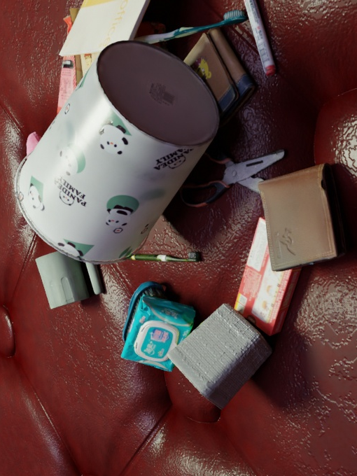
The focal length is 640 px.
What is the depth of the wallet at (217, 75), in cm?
89.6
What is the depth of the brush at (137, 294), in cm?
110.7
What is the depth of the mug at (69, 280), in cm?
125.1
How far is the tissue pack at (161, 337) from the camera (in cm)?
104.7
